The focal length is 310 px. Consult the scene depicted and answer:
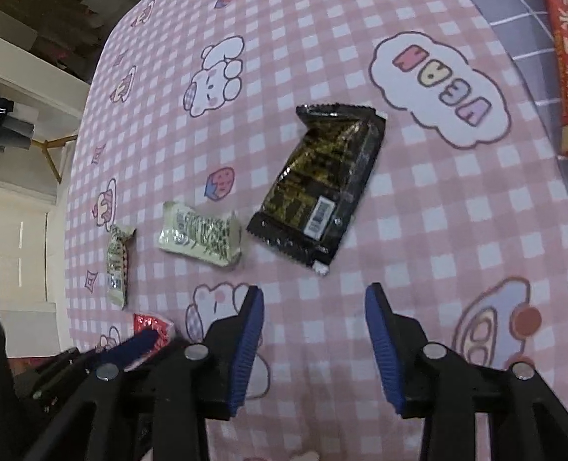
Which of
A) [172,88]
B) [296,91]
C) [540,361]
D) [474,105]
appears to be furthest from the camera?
[172,88]

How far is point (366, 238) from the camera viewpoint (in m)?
0.154

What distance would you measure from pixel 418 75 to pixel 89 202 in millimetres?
337

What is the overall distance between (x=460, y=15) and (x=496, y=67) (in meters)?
0.050

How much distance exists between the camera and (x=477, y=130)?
0.132 metres

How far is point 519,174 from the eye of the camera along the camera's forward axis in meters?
0.119

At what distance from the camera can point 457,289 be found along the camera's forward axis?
0.129m

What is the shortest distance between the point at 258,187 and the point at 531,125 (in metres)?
0.167

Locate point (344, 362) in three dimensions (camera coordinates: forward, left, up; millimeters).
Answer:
(149, -30, -70)

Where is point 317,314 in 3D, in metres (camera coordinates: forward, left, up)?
(0.160, -0.017, -0.046)

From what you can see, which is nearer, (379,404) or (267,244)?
(379,404)

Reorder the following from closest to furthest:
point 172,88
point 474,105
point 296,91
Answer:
point 474,105, point 296,91, point 172,88

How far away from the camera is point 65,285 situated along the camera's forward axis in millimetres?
307

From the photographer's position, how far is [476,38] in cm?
13.5

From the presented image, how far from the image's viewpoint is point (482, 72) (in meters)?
0.132

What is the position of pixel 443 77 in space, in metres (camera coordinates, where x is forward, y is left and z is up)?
(0.143, -0.091, 0.089)

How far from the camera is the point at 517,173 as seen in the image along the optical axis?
120 mm

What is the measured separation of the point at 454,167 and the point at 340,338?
108mm

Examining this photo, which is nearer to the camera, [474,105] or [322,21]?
[474,105]

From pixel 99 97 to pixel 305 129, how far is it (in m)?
0.332

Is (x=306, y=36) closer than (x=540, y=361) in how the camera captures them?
No

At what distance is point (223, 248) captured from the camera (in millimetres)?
185

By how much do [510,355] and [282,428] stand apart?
13.5cm
